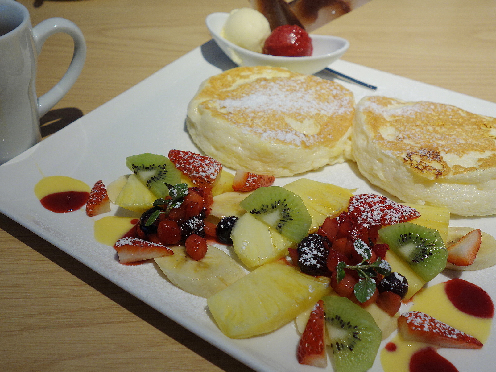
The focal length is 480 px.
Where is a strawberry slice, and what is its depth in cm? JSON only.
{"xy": [434, 332], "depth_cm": 20.2}
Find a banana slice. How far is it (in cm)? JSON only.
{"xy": [200, 270], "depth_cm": 22.1}
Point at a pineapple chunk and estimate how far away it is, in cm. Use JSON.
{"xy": [265, 300], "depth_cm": 20.7}
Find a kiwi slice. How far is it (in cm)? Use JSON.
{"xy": [280, 211], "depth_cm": 24.1}
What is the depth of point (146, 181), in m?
0.26
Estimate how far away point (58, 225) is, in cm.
24.6
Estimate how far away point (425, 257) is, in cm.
22.5
